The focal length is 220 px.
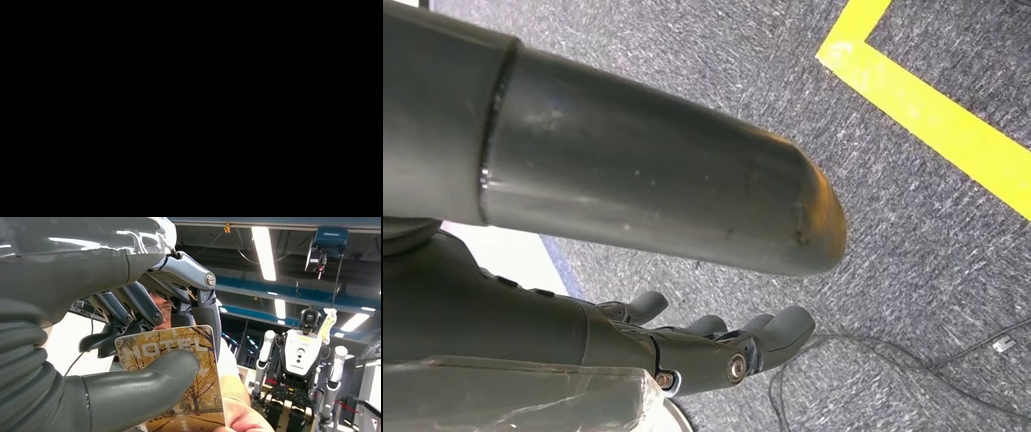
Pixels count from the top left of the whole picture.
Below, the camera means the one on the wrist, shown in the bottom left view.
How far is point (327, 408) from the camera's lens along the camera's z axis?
163.0cm

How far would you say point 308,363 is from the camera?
1691 mm

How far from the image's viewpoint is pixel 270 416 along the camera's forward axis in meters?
1.874

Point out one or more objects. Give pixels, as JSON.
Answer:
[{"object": "room key card", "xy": [194, 396]}]

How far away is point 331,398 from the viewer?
162.8cm

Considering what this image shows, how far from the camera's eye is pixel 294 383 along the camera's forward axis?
176.7 centimetres
